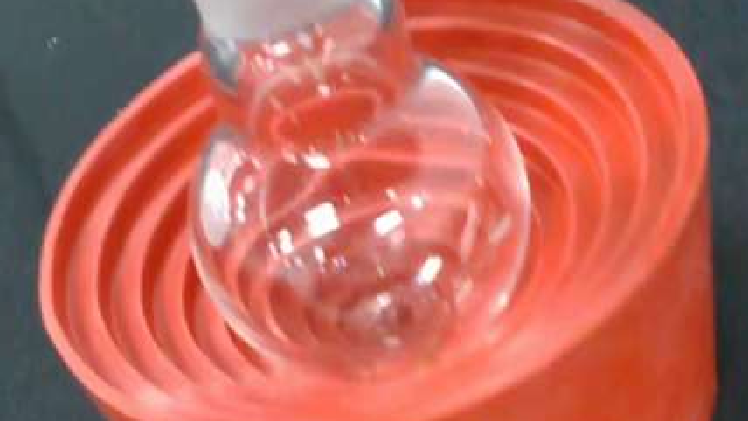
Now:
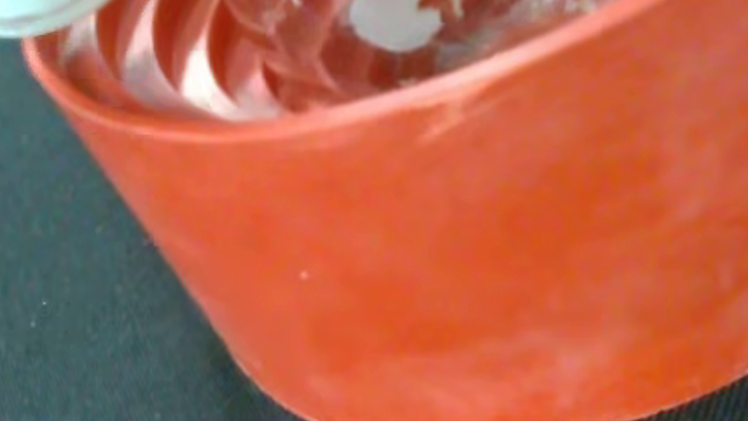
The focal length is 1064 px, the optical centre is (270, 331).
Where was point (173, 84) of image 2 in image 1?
[149, 322]
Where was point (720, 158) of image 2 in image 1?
out of view
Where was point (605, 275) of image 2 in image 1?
out of view
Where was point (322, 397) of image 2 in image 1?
out of view
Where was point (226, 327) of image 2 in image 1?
out of view
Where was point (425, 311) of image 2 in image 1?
out of view
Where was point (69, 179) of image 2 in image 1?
hidden
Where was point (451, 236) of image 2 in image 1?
out of view
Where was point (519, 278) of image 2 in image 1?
out of view
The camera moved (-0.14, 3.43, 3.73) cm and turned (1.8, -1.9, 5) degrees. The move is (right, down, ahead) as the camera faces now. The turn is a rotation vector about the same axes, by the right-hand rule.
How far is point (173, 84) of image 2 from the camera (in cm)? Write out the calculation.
In image 1: (149, 322)
Lens distortion: small
Corrected for the turn = (149, 322) rotated by (-1.8, 1.9, -5) degrees = (186, 364)
Shift in y = 364 - 84 = 280 px
Pixels from centre = 364 - 331 = 33 px
Depth = (focal length * move down - pixels from centre * move ahead) / shift = (1064 * 3.43 - 33 * 3.73) / 280 = (3649.52 - 123.09) / 280 = 3526.43 / 280 = 12.6 cm
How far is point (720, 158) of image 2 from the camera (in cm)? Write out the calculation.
In image 1: out of view, so can't triangulate
Estimated depth ≈ 9.3 cm
